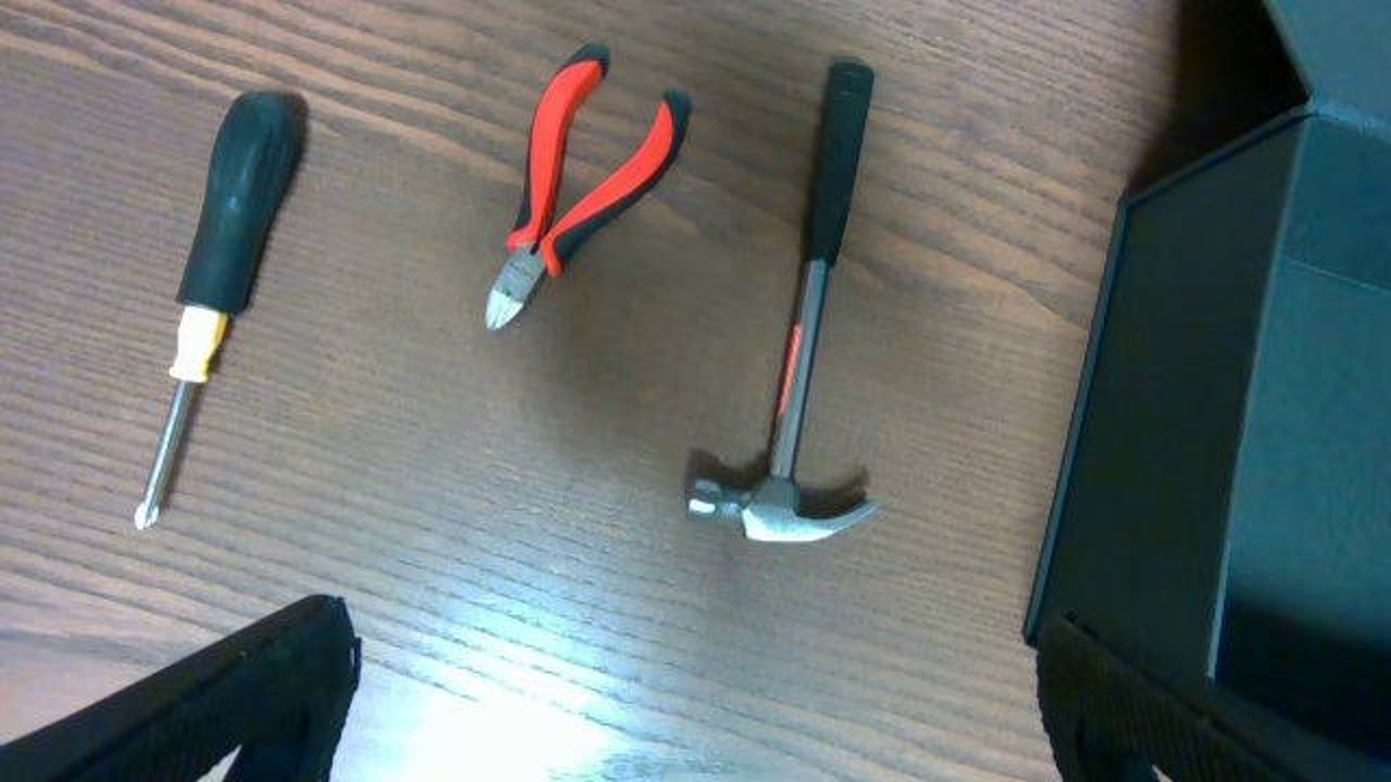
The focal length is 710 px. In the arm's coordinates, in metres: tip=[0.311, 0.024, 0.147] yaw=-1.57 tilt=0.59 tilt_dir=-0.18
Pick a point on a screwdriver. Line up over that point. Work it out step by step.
Screwdriver: at (257, 144)
Going straight down, the gripper lands at: (643, 541)
Offset right in the image ≈ -0.132 m
Offset up in the image ≈ 0.131 m
Image right, in the arm's axes = (cos(yaw), sin(yaw)) = (cos(-1.57), sin(-1.57)) = (0.001, -1.000)
Image up, in the arm's axes = (-sin(yaw), cos(yaw)) = (1.000, 0.001)
Move = offset right × image right + offset up × image up = -0.132 × (0.001, -1.000) + 0.131 × (1.000, 0.001) = (0.131, 0.132) m
Goal = tip + move = (0.311, 0.024) + (0.131, 0.132) = (0.442, 0.156) m
Length of the move = √(0.131² + 0.132²) = 0.186 m
Lined up to begin with (within 0.02 m)? 0.186 ≥ 0.02, so no
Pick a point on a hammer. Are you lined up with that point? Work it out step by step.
Hammer: at (766, 507)
Going straight down, the gripper lands at: (643, 541)
Offset right in the image ≈ 0.042 m
Offset up in the image ≈ 0.013 m
Image right, in the arm's axes = (cos(yaw), sin(yaw)) = (cos(-1.57), sin(-1.57)) = (0.001, -1.000)
Image up, in the arm's axes = (-sin(yaw), cos(yaw)) = (1.000, 0.001)
Move = offset right × image right + offset up × image up = 0.042 × (0.001, -1.000) + 0.013 × (1.000, 0.001) = (0.013, -0.042) m
Goal = tip + move = (0.311, 0.024) + (0.013, -0.042) = (0.324, -0.018) m
Length of the move = √(0.013² + (-0.042)²) = 0.044 m
Lined up (within 0.02 m)? 0.044 ≥ 0.02, so no
